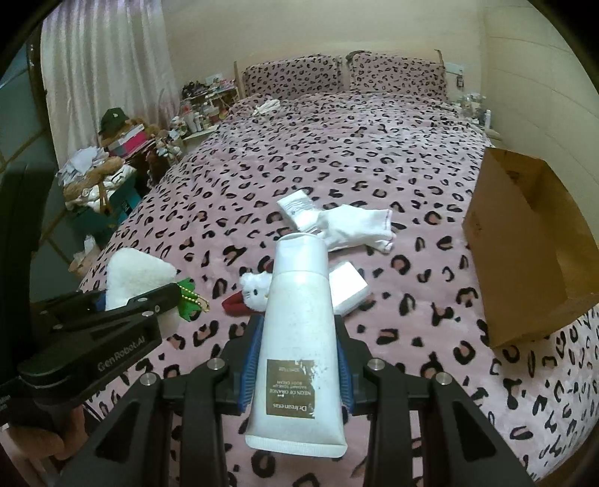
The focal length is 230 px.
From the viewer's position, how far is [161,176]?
1.335 metres

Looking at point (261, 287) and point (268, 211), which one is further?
point (268, 211)

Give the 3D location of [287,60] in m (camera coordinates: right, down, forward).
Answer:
(-0.048, -1.452, 1.225)

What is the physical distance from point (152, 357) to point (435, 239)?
50.1cm

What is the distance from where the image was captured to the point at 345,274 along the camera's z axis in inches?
11.57

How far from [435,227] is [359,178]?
0.215 m

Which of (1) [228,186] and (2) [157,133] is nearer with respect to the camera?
(1) [228,186]

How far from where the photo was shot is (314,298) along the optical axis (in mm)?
103

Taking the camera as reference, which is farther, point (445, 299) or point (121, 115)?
point (121, 115)

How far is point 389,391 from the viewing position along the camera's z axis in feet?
0.202

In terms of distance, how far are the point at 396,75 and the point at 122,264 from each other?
1.790 metres

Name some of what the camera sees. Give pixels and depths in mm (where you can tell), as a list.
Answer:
- bead chain (190, 298)
- white cream tube (298, 330): 94 mm
- open cardboard box (524, 247)

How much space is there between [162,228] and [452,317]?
2.006 ft

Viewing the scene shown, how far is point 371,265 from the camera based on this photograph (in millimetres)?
327

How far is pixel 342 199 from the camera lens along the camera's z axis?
0.443 meters

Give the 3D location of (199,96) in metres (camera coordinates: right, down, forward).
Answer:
(-0.806, -1.378, 1.493)

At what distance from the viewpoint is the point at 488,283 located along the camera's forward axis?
240mm

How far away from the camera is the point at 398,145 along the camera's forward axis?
0.592m
